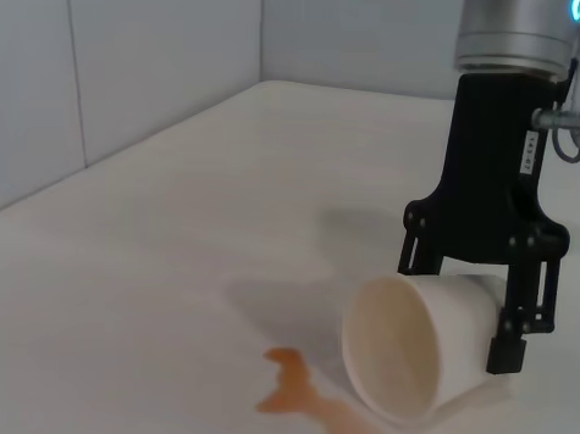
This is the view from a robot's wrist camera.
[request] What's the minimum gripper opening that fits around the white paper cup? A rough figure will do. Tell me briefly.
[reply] Around 8 centimeters across.
